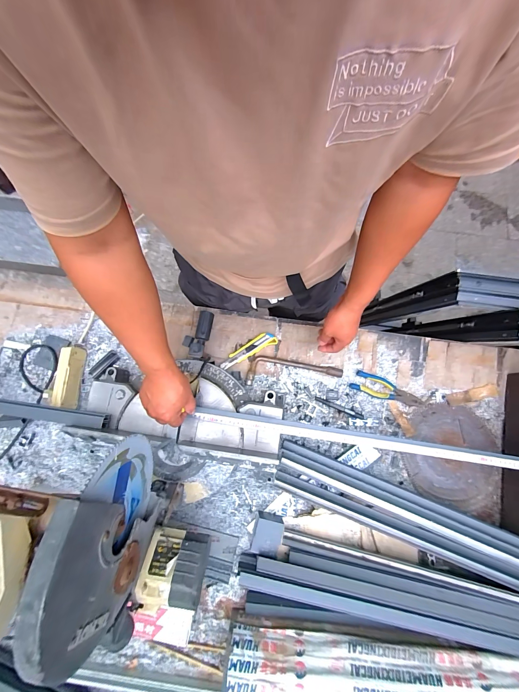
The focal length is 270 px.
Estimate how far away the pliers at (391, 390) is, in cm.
71.9
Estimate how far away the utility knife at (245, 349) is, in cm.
73.9
